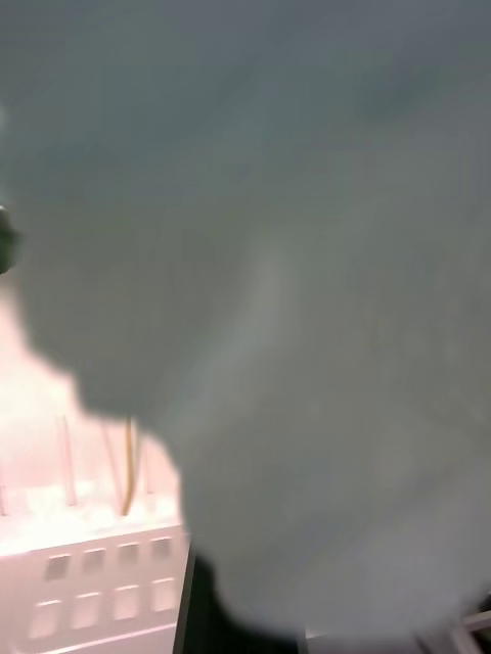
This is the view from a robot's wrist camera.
Depth comparison of the point at 145,431 and the point at 128,636: the farther is the point at 145,431.
The direct distance between the point at 128,636 and the point at 78,560 works out to 8 cm.
Going straight from the point at 123,568 to the point at 89,609 covers 3 cm.
